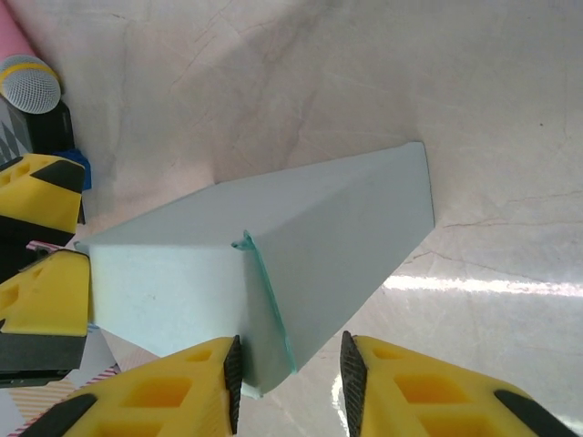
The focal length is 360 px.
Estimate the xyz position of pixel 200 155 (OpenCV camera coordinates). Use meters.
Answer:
(-0.063, -0.047, 0.260)

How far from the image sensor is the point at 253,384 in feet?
0.289

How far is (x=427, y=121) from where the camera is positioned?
14.7cm

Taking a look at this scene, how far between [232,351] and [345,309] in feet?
0.138

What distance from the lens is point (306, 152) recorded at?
0.195 metres

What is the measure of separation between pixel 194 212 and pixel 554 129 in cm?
13.7

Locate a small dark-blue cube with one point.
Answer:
(86, 182)

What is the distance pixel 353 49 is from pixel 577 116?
87 mm

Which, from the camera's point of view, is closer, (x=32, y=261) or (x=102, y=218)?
(x=32, y=261)

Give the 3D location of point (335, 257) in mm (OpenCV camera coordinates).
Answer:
(14, 11, 105)

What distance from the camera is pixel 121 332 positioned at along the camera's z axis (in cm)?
14.7

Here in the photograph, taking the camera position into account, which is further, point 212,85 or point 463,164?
point 212,85

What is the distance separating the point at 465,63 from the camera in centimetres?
13.1

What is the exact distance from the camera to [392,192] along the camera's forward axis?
0.130 m

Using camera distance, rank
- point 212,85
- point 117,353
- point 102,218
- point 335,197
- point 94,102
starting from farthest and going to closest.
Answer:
point 117,353 > point 102,218 > point 94,102 > point 212,85 > point 335,197

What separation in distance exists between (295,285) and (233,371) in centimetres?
2.6

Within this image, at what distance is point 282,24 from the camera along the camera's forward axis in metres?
0.175

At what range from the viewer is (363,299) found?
11.7 cm
